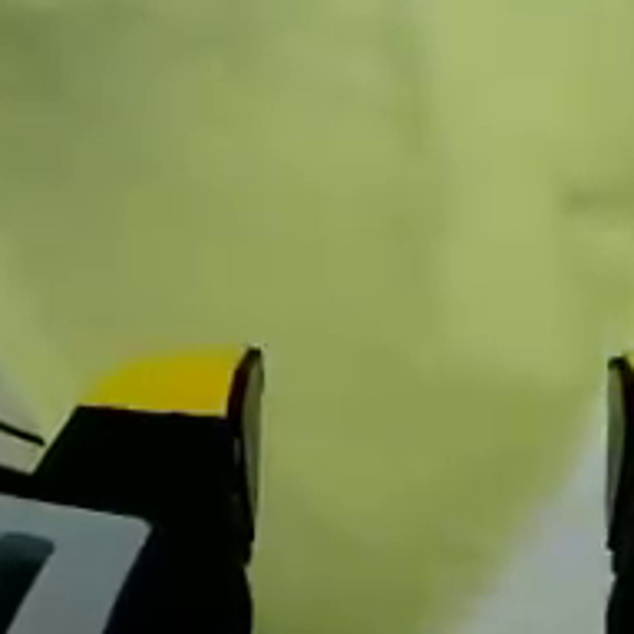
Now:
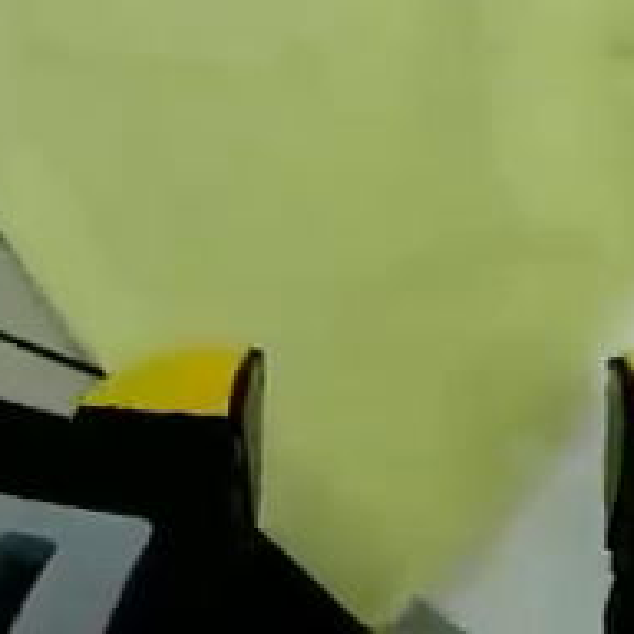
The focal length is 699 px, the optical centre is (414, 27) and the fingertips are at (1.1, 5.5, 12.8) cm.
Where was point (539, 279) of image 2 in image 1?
[490, 407]
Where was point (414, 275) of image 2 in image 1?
[370, 402]
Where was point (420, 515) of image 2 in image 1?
[370, 617]
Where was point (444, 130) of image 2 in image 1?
[401, 272]
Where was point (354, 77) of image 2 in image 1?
[317, 216]
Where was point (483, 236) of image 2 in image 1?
[436, 368]
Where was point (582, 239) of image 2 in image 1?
[532, 377]
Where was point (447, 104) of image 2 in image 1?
[404, 247]
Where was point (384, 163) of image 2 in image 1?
[344, 300]
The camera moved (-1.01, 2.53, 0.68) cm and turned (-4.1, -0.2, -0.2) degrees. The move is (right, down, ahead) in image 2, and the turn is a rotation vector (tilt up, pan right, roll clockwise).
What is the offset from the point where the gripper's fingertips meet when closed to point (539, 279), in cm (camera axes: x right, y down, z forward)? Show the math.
In image 1: (490, 407)
Lens distortion: too large to triangulate
Estimated depth ≈ 13.8 cm
Right of the camera ≈ 2.6 cm
Down from the camera ≈ 5.3 cm
From the fingertips = (right, down, depth) − fingertips = (2.6, 5.3, 13.8) − (1.1, 5.5, 12.8) = (1.5, -0.2, 1.0) cm
If I closed now, would that point be between the fingertips? maybe
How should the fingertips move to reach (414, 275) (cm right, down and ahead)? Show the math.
In image 1: (370, 402)
Lens distortion: too large to triangulate
Estimated depth ≈ 14.6 cm
Right of the camera ≈ 0.0 cm
Down from the camera ≈ 5.4 cm
From the fingertips = (right, down, depth) − fingertips = (0.0, 5.4, 14.6) − (1.1, 5.5, 12.8) = (-1.1, -0.1, 1.8) cm
If I closed now, would that point be between the fingertips? no
